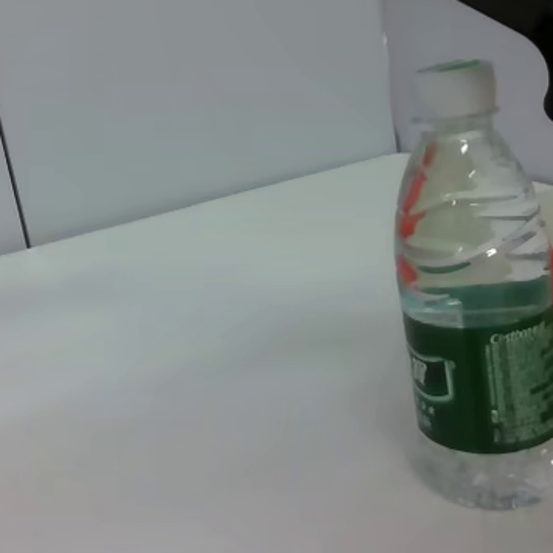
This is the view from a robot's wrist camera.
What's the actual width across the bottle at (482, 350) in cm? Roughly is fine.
6 centimeters.

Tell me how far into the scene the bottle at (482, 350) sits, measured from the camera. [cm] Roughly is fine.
37 centimeters.

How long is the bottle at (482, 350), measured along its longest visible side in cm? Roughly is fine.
18 centimeters.

